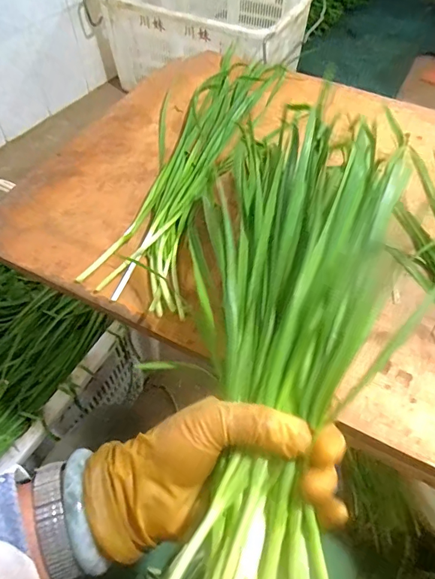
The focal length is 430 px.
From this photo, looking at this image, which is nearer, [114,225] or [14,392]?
[114,225]

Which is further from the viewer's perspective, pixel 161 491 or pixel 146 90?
pixel 146 90

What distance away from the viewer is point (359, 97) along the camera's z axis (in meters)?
0.588

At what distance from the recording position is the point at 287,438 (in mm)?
231

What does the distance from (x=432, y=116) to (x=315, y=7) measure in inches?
58.78

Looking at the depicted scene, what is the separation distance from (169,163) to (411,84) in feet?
5.682

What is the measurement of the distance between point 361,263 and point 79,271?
25.9 centimetres

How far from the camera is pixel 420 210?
0.466 m

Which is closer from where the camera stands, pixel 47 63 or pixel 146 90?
pixel 146 90

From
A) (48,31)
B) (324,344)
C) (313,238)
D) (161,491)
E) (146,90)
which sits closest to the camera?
(161,491)

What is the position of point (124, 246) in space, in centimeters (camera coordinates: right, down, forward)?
(-9.0, -4.2, 42.2)

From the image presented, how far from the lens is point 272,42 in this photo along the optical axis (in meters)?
1.323

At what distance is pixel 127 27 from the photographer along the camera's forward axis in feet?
4.657

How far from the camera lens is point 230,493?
230 millimetres

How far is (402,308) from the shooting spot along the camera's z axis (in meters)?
0.383

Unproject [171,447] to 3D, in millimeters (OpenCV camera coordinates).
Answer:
(-25, 86, 236)

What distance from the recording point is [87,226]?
0.444 metres

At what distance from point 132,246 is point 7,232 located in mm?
133

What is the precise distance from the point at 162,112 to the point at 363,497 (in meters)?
0.663

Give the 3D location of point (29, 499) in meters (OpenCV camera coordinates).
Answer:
(-0.106, 0.118, 0.243)

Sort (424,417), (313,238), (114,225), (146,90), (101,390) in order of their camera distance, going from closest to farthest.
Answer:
1. (313,238)
2. (424,417)
3. (114,225)
4. (146,90)
5. (101,390)

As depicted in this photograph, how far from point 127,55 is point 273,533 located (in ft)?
5.314

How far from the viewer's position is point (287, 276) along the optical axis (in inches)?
11.34
